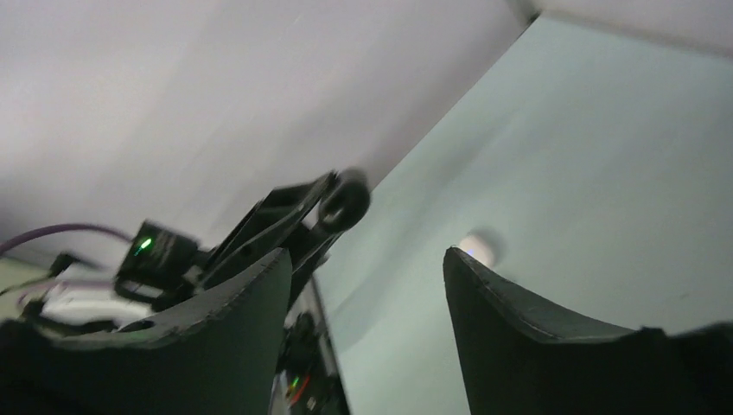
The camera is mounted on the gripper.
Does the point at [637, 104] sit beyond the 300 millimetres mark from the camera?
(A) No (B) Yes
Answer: (B) Yes
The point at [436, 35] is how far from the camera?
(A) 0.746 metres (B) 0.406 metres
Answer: (A) 0.746 metres
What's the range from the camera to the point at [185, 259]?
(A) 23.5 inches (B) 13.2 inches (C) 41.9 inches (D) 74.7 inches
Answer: (B) 13.2 inches
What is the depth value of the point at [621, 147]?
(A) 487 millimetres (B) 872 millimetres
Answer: (A) 487 millimetres
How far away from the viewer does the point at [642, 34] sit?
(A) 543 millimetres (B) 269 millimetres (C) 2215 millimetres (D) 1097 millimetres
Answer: (A) 543 millimetres
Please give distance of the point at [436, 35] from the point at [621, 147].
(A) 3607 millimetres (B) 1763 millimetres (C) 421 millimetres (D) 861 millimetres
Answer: (C) 421 millimetres
